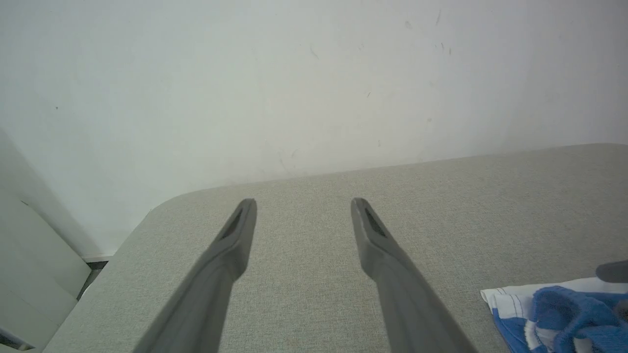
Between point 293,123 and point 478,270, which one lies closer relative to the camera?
point 478,270

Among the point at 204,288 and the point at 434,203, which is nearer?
the point at 204,288

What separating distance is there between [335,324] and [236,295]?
123 mm

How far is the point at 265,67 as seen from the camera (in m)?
0.529

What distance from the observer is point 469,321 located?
221 millimetres

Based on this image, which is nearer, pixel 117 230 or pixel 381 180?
pixel 381 180

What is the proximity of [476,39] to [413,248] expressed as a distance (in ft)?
1.591

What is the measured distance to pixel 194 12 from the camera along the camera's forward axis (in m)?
0.470

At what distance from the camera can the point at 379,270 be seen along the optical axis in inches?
2.85

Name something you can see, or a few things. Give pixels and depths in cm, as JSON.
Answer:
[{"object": "white wall", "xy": [294, 74], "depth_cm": 53.7}, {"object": "garment", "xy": [549, 309], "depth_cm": 18.8}]

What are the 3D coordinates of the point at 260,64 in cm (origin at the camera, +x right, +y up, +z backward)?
(-11.1, 23.3, -52.5)

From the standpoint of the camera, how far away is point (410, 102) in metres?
0.575

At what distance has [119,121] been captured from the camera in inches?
23.28

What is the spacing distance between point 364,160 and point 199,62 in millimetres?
465

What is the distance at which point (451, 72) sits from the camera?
536 mm

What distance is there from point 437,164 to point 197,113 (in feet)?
1.816

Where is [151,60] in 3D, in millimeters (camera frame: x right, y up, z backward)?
(-351, 243, -517)

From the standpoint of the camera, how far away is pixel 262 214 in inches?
16.43
